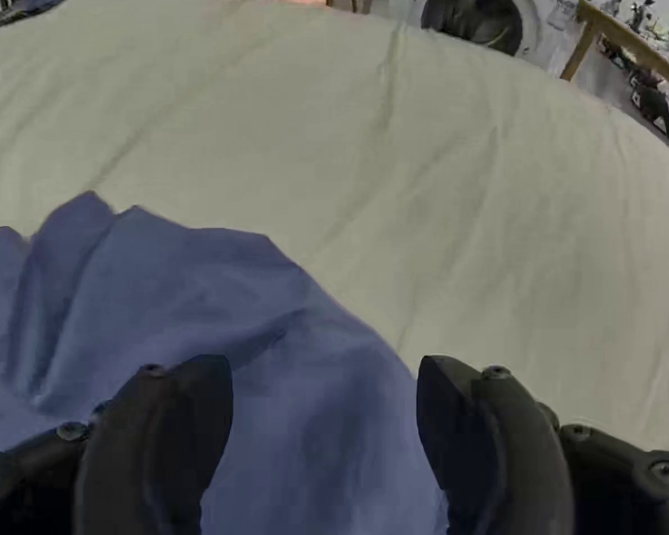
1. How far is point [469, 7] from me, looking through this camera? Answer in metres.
Estimated at 0.728 m.
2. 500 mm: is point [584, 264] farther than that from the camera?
no
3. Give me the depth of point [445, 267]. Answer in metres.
Roughly 0.199 m from the viewpoint.
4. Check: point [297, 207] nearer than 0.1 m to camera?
no
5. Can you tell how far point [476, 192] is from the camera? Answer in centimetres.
The camera is 23.5 cm from point [476, 192].
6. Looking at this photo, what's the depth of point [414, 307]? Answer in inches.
Estimated at 7.2 in.
